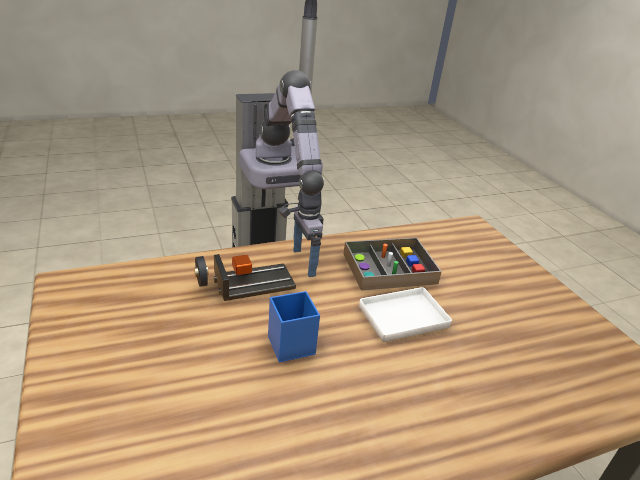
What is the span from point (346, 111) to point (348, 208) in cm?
222.5

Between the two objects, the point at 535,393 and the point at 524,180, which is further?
the point at 524,180

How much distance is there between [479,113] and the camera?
17.206ft

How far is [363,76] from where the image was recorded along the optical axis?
5578 millimetres

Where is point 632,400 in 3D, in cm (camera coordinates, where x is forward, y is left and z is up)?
(127.9, -78.5, -40.3)

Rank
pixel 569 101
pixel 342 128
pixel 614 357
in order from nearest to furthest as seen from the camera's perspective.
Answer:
pixel 614 357 < pixel 569 101 < pixel 342 128

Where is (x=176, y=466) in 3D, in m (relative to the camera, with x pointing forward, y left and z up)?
(1.020, 0.287, -0.454)

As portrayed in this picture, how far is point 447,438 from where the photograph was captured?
1134 mm

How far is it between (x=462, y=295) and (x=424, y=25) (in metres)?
4.71

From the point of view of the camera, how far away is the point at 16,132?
4.34m

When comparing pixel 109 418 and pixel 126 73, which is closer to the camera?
pixel 109 418

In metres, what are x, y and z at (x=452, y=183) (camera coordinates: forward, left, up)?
(4.251, -1.106, 0.472)

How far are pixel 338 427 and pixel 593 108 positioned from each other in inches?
151.47

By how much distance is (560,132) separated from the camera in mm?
4328

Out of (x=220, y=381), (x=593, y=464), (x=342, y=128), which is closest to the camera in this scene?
(x=220, y=381)

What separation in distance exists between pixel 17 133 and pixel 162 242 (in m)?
2.19

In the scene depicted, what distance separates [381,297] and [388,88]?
469.9 cm

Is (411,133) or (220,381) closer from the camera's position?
(220,381)

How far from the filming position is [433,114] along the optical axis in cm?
579.0

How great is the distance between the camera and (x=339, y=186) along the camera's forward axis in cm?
401.3

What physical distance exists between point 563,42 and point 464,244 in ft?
10.56

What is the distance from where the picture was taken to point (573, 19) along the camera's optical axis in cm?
407.1

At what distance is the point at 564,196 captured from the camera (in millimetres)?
4231
